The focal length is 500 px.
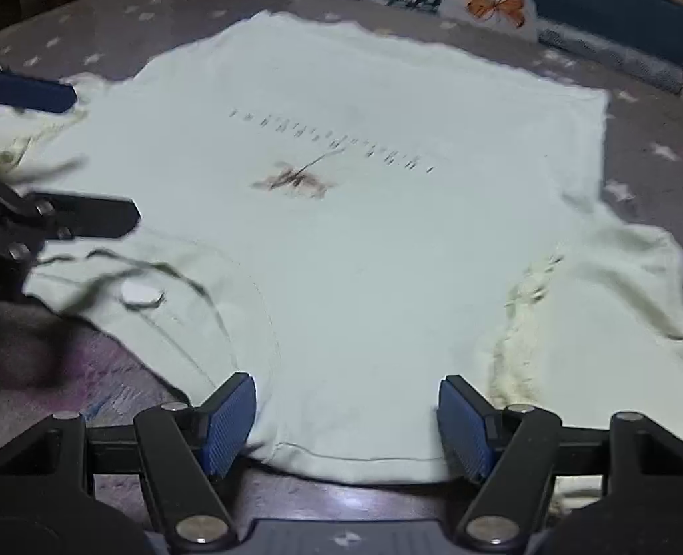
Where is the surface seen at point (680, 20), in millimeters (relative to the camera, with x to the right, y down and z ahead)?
(1208, -906, 1287)

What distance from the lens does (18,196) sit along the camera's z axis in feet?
0.47

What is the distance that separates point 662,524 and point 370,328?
0.15 m

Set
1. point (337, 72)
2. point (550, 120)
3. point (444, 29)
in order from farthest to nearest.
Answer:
point (444, 29) → point (337, 72) → point (550, 120)

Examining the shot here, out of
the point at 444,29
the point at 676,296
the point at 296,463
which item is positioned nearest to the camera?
the point at 296,463

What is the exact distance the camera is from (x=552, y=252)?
0.23 m

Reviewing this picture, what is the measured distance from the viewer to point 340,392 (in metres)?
0.18

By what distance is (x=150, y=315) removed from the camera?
0.639ft

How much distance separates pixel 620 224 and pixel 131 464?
9.80 inches

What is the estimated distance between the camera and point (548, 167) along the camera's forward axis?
0.30 metres

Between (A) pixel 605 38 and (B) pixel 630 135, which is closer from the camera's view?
(B) pixel 630 135

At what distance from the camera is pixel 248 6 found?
56.5cm

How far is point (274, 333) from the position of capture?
0.637 feet

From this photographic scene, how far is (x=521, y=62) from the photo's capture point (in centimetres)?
47.1

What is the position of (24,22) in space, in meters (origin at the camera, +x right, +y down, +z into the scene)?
(-0.480, -0.380, 0.565)

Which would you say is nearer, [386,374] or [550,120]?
[386,374]

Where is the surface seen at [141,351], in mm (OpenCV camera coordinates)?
(-79, 30, 185)

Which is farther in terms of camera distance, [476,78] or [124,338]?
[476,78]

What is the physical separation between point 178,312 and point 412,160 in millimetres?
173

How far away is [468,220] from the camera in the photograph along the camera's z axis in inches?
10.06

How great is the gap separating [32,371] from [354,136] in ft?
0.78

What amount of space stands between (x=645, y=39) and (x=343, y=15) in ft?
4.89

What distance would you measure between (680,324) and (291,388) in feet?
0.59
